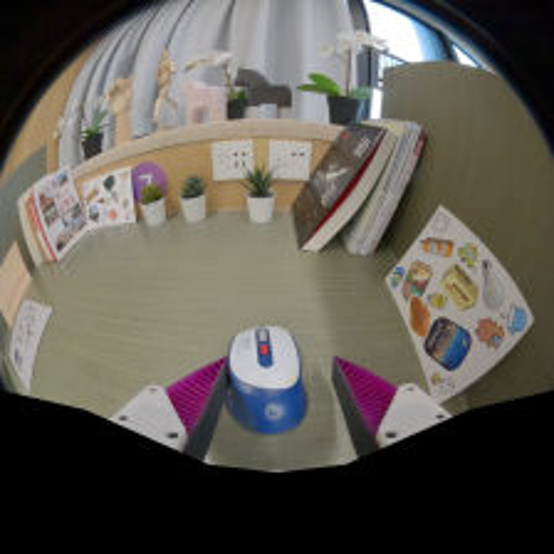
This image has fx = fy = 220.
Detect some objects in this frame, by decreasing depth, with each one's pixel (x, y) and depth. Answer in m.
- book: [107, 196], 0.408 m
- white wall socket: [288, 159], 0.405 m
- small potted succulent: [152, 196], 0.402 m
- small potted succulent: [194, 189], 0.401 m
- purple round card: [144, 174], 0.400 m
- white wall socket: [231, 159], 0.400 m
- small potted succulent: [260, 201], 0.399 m
- book: [354, 236], 0.344 m
- book: [389, 206], 0.297 m
- book: [357, 157], 0.275 m

